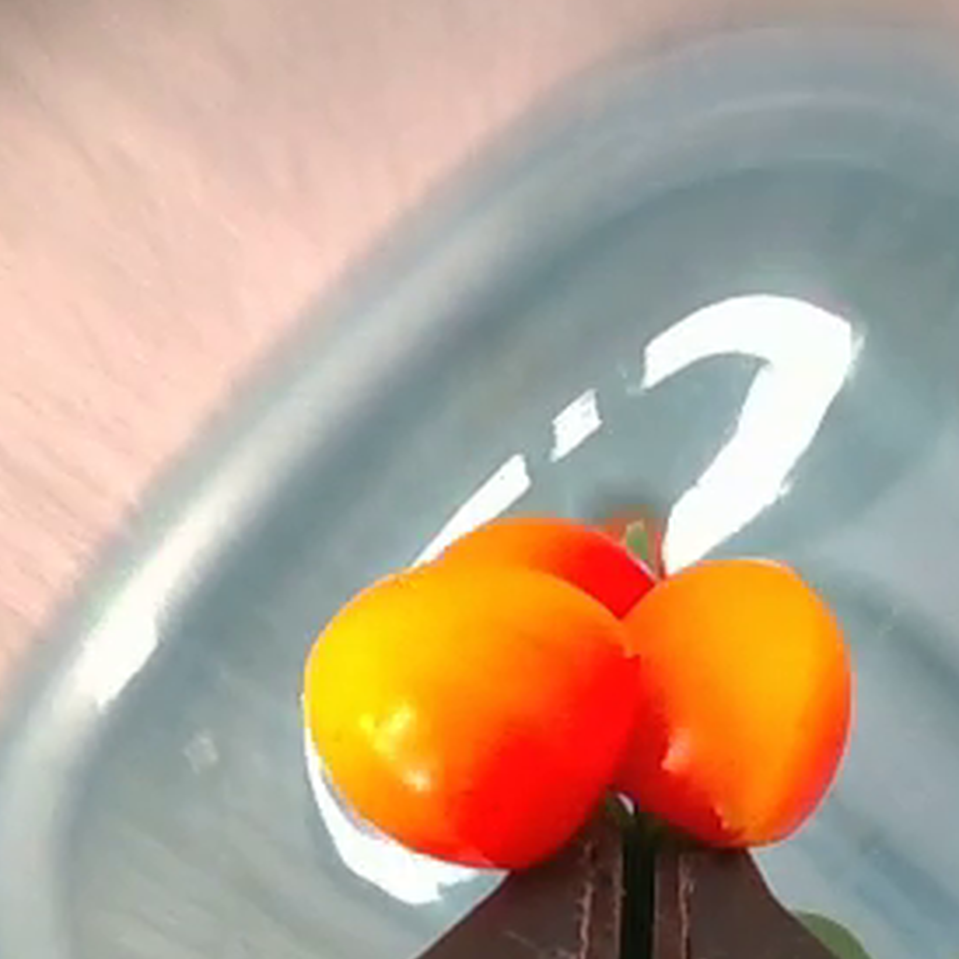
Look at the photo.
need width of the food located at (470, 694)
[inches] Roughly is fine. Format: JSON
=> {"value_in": 1}
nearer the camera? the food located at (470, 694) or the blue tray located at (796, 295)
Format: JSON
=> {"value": "food"}
